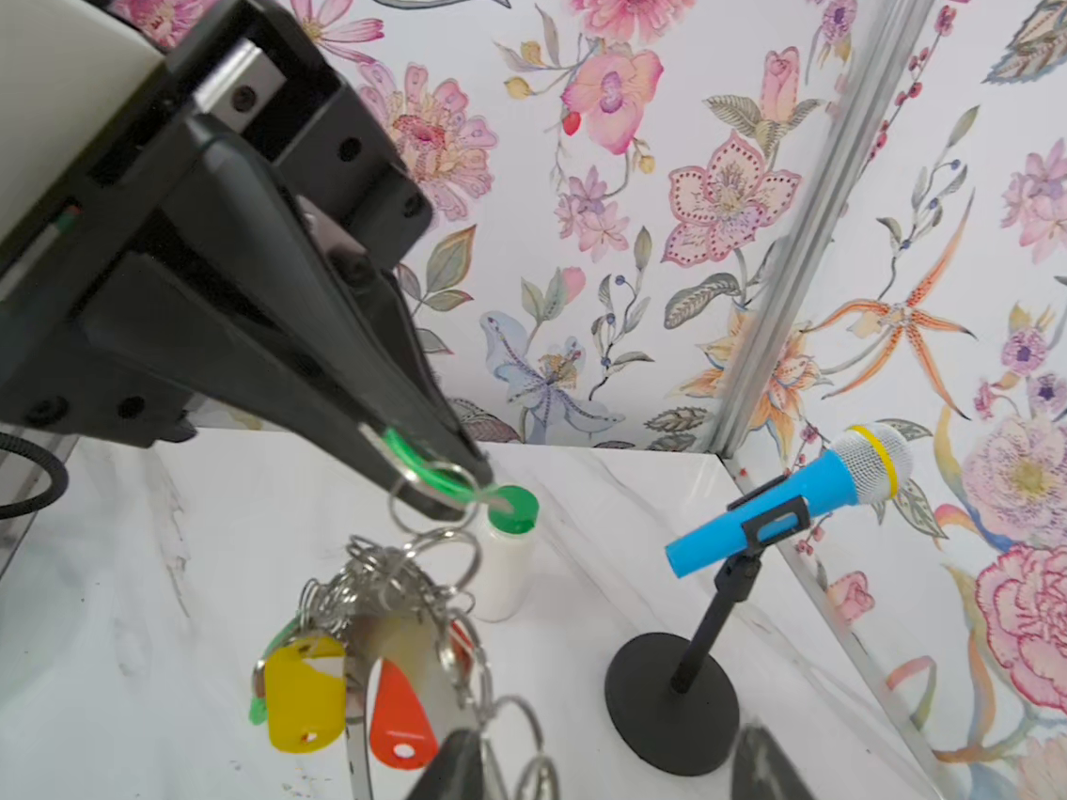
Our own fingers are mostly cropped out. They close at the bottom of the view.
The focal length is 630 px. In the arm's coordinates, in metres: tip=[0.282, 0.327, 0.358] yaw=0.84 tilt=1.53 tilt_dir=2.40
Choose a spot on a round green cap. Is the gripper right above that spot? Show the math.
Round green cap: pixel (516, 506)
Spot straight below the gripper: below the picture
Offset right in the picture ≈ 0.006 m
Offset up in the picture ≈ 0.351 m
Picture right, in the arm's axes = (cos(yaw), sin(yaw)) = (cos(0.84), sin(0.84)) = (0.667, 0.745)
Picture up, in the arm's axes = (-sin(yaw), cos(yaw)) = (-0.745, 0.667)
Move = offset right × picture right + offset up × picture up = 0.006 × (0.667, 0.745) + 0.351 × (-0.745, 0.667) = (-0.257, 0.239) m
Goal = tip + move = (0.282, 0.327) + (-0.257, 0.239) = (0.025, 0.566) m
Length of the move = √((-0.257)² + 0.239²) = 0.351 m
Lined up (within 0.02 m)? 0.351 ≥ 0.02, so no
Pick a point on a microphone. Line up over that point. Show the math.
Microphone: pixel (861, 470)
Spot straight below the gripper: below the picture
Offset right in the picture ≈ 0.212 m
Offset up in the picture ≈ 0.284 m
Picture right, in the arm's axes = (cos(yaw), sin(yaw)) = (cos(0.84), sin(0.84)) = (0.667, 0.745)
Picture up, in the arm's axes = (-sin(yaw), cos(yaw)) = (-0.745, 0.667)
Move = offset right × picture right + offset up × picture up = 0.212 × (0.667, 0.745) + 0.284 × (-0.745, 0.667) = (-0.070, 0.347) m
Goal = tip + move = (0.282, 0.327) + (-0.070, 0.347) = (0.212, 0.674) m
Length of the move = √((-0.070)² + 0.347²) = 0.354 m
Already lined up (within 0.02 m)? 0.354 ≥ 0.02, so no
